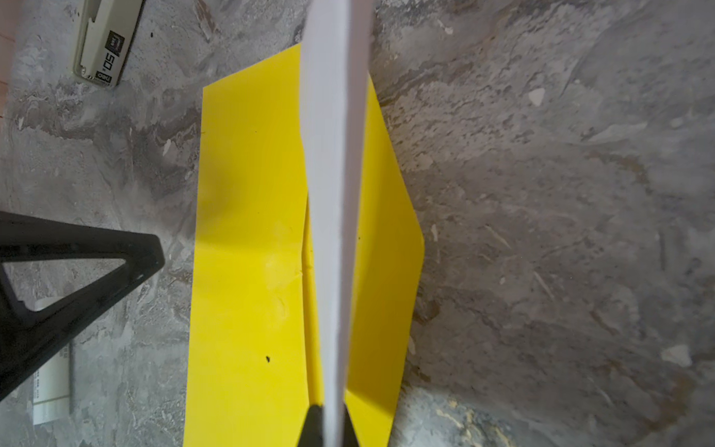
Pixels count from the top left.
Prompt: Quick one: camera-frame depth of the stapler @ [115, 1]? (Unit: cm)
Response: Around 27.2cm.

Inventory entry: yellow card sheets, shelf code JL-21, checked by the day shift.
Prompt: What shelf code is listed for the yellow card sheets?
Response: The shelf code listed is JL-21.

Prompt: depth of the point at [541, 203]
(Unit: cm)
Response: Looks like 12.8cm.

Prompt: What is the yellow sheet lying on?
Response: A grey marbled surface

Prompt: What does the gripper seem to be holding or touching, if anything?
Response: A thin white sheet or strip

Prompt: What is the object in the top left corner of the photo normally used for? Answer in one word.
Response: Stapling

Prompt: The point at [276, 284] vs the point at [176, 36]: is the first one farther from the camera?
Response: No

